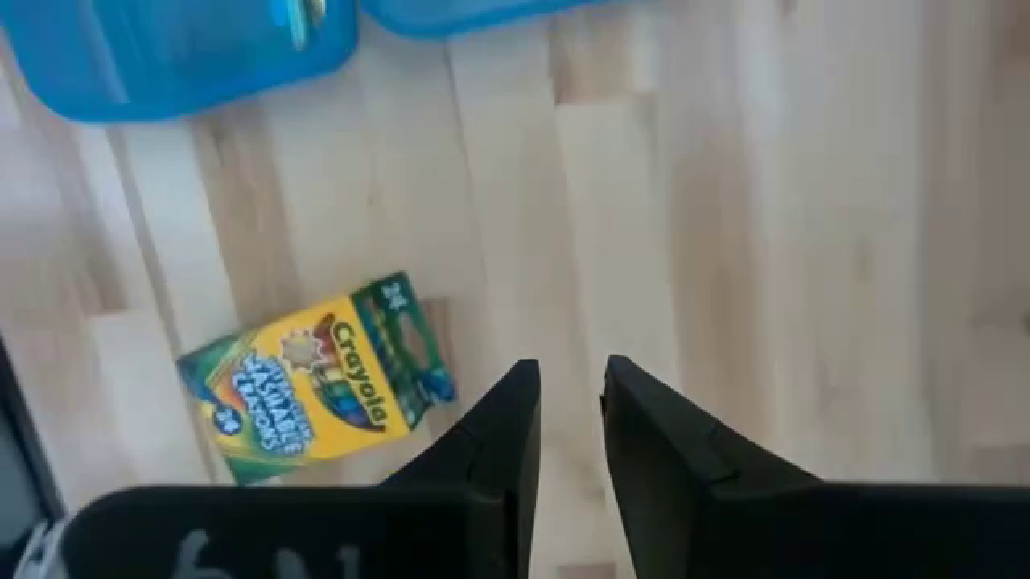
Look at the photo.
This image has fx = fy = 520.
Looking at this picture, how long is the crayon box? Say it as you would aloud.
Five inches.
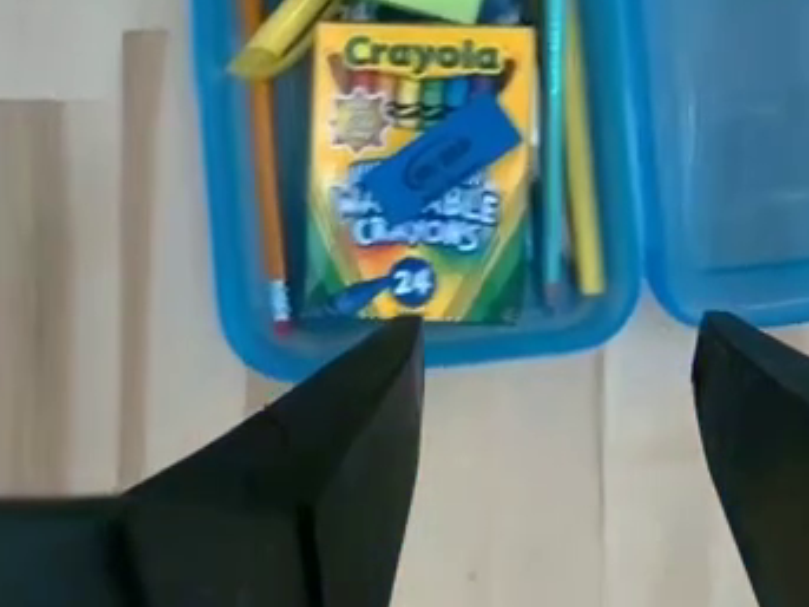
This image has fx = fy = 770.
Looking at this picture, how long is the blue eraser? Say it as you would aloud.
Two inches.
